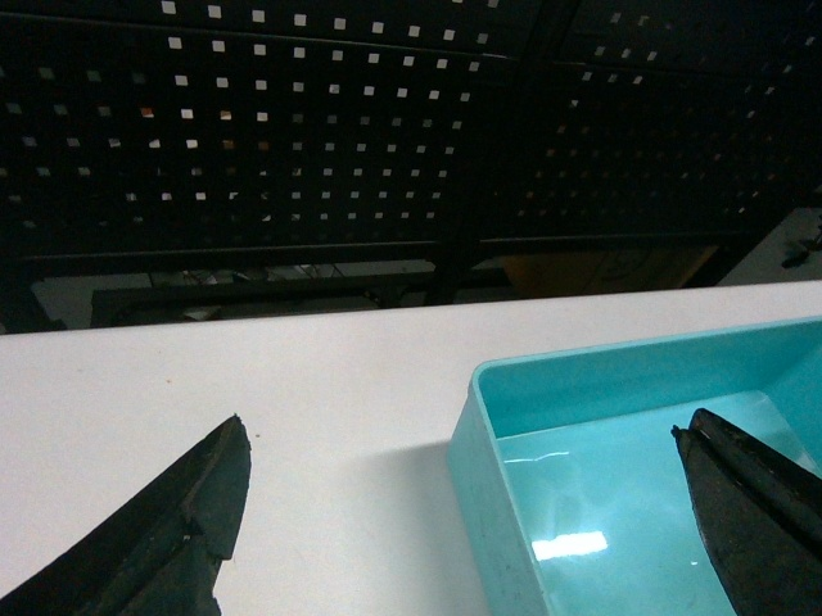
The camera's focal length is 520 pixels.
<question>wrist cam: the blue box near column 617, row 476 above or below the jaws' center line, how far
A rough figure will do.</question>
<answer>Down by 21 cm.</answer>
